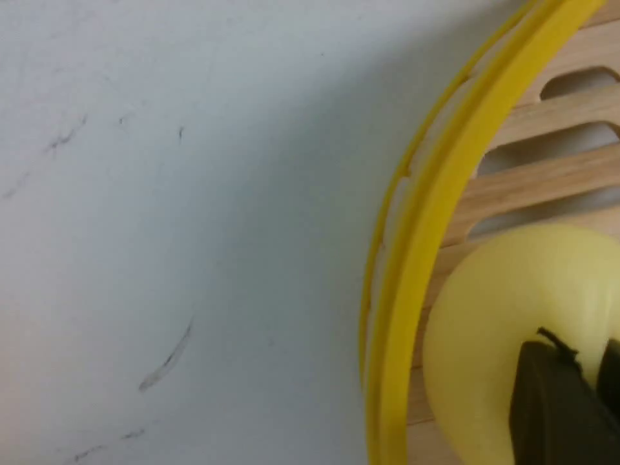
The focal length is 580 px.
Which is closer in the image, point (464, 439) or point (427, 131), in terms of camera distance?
point (464, 439)

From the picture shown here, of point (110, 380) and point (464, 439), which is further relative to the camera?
point (110, 380)

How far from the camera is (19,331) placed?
178mm

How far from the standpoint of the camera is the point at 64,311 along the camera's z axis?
0.177m

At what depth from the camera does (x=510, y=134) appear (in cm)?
14.6

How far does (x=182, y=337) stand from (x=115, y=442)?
0.128ft

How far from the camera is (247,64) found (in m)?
0.167

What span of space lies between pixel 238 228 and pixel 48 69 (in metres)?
0.069

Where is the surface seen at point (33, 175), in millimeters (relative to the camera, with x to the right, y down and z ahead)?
(-79, -16, 173)

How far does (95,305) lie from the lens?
17.6 centimetres

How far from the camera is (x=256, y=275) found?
17.3 cm

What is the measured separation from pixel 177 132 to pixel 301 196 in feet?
0.130

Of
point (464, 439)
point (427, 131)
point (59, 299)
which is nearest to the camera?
point (464, 439)

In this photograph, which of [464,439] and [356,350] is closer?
[464,439]

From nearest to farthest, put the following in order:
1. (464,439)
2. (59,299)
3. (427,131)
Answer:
(464,439) → (427,131) → (59,299)

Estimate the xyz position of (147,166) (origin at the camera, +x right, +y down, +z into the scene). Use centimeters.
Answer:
(-4.6, -1.9, 17.1)

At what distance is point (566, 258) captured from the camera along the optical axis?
11.5 centimetres

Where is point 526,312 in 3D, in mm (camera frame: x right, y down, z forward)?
(43, 16, 113)

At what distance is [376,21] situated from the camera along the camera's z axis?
0.164 m

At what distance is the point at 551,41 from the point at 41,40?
13.5 cm

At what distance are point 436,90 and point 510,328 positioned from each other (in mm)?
78

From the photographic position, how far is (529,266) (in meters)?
0.116

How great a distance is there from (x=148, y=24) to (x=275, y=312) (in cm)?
8.9
